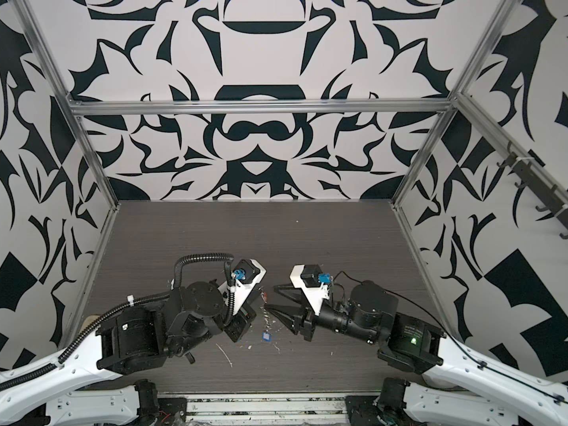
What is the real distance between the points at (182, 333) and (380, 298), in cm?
30.1
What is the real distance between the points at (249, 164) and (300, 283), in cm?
72.8
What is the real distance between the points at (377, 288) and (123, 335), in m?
0.38
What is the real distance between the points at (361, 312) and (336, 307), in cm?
7.0
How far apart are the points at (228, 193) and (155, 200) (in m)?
0.32
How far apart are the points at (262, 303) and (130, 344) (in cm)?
26.9
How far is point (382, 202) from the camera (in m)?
1.26
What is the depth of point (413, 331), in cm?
48.8
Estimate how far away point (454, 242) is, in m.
0.95
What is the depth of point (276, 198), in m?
1.27
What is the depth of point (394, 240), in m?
1.14
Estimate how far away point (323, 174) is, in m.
1.18
